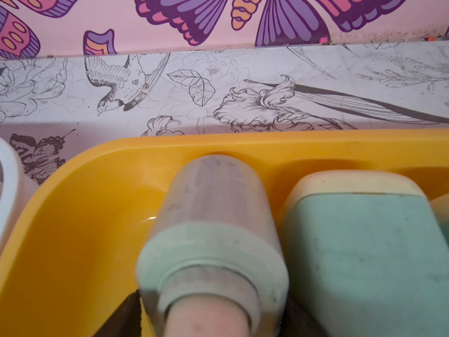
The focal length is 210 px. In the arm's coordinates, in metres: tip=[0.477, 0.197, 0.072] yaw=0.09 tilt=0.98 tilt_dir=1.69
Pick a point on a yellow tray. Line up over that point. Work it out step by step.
Yellow tray: at (59, 229)
Going straight down, the gripper lands at: (214, 309)
Error right in the picture ≈ -0.082 m
Error up in the picture ≈ 0.035 m
Picture right, in the arm's axes = (cos(yaw), sin(yaw)) = (cos(0.09), sin(0.09)) = (0.996, 0.090)
Picture up, in the arm's axes = (-sin(yaw), cos(yaw)) = (-0.090, 0.996)
Move = error right × picture right + error up × picture up = -0.082 × (0.996, 0.090) + 0.035 × (-0.090, 0.996) = (-0.085, 0.027) m
Target = tip + move = (0.477, 0.197) + (-0.085, 0.027) = (0.392, 0.224) m
Length of the move = √((-0.085)² + 0.027²) = 0.089 m
Lined up already (within 0.02 m)? 0.089 ≥ 0.02, so no
